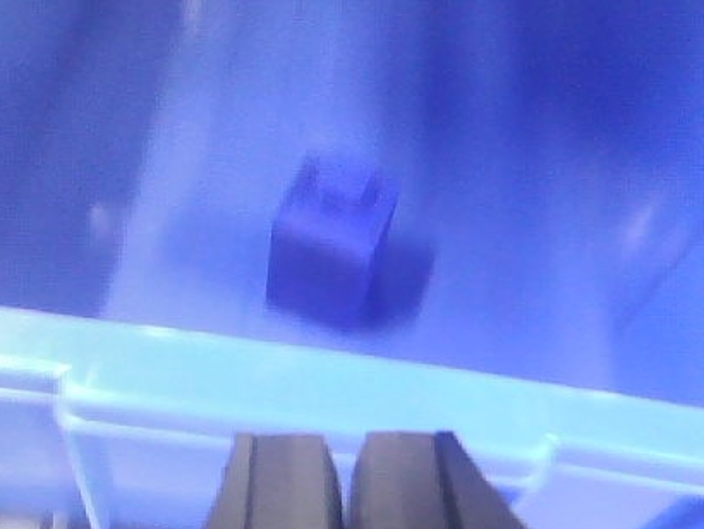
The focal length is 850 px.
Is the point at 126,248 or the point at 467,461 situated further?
the point at 126,248

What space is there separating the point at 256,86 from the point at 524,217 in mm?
175

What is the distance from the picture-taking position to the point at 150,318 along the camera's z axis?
1.315ft

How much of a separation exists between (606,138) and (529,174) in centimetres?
4.6

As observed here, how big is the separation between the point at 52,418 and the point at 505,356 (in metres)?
0.234

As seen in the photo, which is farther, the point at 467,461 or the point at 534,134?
the point at 534,134

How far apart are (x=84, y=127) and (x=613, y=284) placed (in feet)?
0.964

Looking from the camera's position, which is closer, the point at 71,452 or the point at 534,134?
the point at 71,452

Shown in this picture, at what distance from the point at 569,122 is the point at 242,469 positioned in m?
0.455

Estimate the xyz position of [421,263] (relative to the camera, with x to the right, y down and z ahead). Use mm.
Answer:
(36, 0, 442)

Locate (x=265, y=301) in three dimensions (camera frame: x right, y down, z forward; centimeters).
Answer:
(-4.2, 1.8, 41.1)

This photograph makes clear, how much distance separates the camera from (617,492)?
265 mm

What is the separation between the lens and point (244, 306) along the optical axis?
16.17 inches

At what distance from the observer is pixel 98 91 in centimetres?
48.3

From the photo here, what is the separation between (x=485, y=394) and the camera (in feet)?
0.735

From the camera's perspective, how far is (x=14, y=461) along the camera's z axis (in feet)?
0.911

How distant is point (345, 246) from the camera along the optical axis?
0.362m

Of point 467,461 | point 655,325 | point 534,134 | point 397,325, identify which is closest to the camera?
point 467,461

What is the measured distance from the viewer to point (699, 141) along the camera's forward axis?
0.372 m

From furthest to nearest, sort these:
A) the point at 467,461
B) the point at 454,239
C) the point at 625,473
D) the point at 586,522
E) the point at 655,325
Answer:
the point at 454,239 → the point at 655,325 → the point at 586,522 → the point at 625,473 → the point at 467,461

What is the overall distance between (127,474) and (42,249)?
0.183 m

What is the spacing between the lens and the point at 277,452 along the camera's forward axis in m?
0.102

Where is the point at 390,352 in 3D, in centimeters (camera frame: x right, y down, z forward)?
(1.9, 4.3, 40.8)
